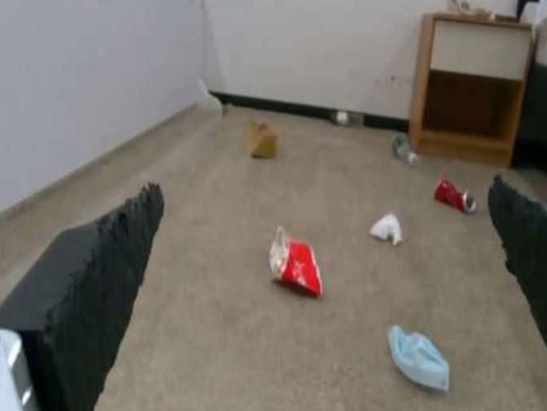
[request] Could you work out the distance between the point at (185, 274) and the point at (214, 1) in m? Format: JSON
[reply] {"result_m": 1.48}
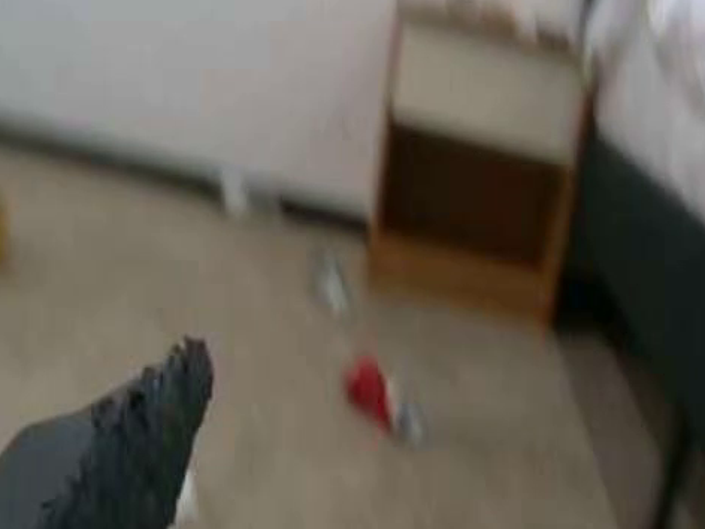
[request] Could you work out the distance between the point at (608, 42) and the point at (32, 130) in m? Format: JSON
[reply] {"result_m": 1.34}
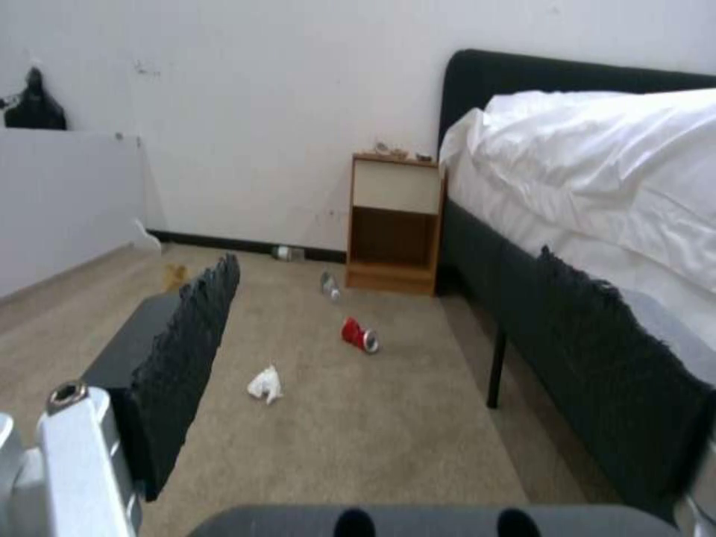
[request] Could you work out the distance between the point at (107, 25) and the point at (379, 291) in m? Format: JSON
[reply] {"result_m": 1.63}
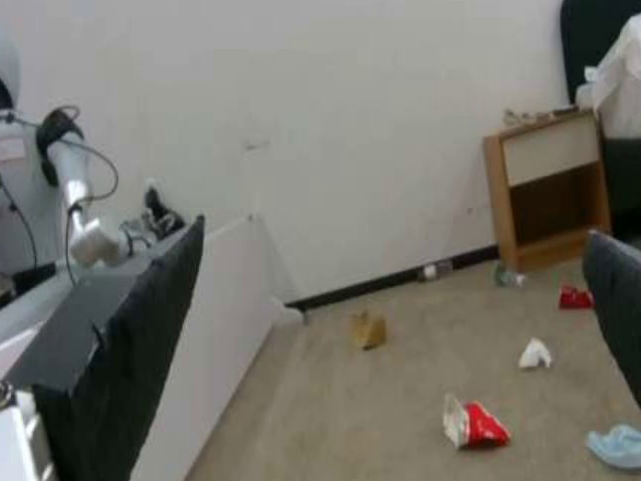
[request] Could you work out the distance between the point at (512, 248) and the point at (417, 265) in m? Format: JSON
[reply] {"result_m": 0.47}
